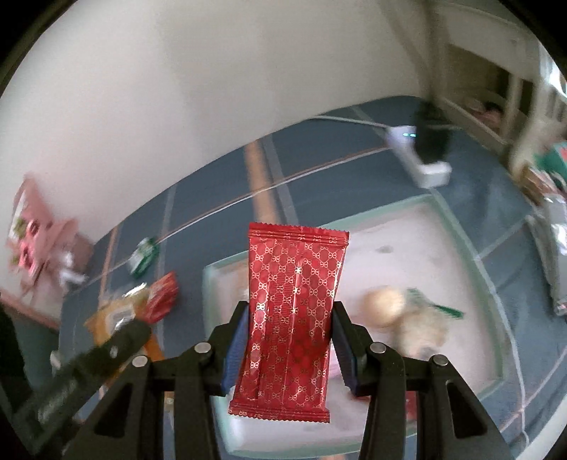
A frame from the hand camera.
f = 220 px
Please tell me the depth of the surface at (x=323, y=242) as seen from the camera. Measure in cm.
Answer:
The depth is 12.0 cm.
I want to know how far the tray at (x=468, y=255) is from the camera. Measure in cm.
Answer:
Maybe 17.7 cm.
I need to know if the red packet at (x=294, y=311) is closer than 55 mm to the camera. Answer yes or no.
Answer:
No.
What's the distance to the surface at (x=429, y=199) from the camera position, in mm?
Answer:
Around 228 mm.
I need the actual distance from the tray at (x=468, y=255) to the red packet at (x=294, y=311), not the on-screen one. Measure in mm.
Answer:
I'd say 207 mm.
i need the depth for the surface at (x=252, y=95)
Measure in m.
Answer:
Estimated at 0.338 m.
